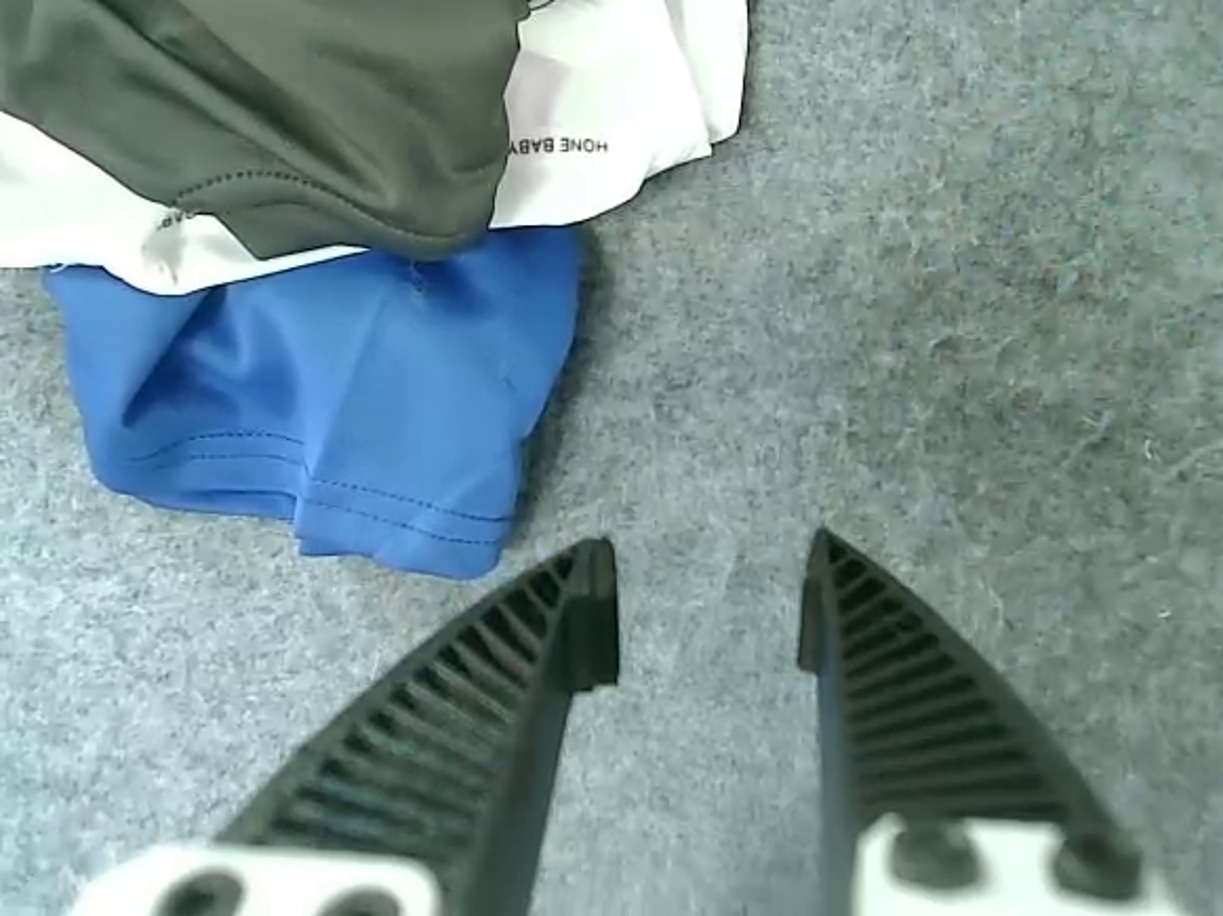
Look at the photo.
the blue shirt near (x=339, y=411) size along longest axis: 4.8 inches
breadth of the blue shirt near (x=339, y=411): 2.8 inches
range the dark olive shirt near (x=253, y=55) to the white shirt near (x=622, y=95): 3.5 inches
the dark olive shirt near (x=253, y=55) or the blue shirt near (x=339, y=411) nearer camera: the dark olive shirt
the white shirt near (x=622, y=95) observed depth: 9.8 inches
